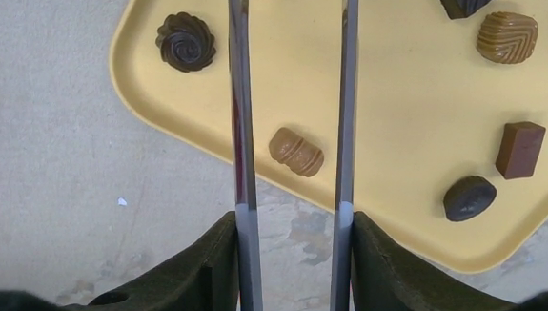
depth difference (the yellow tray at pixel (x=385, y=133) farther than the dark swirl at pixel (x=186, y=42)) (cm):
5.2
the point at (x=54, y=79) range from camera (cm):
22.6
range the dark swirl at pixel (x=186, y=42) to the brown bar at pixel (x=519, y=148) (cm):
21.1
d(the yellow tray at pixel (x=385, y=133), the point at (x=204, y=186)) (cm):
11.9
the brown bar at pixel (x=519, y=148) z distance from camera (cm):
25.5
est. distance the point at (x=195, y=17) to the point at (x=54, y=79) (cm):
8.2
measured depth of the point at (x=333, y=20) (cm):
22.5
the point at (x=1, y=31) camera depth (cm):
21.3
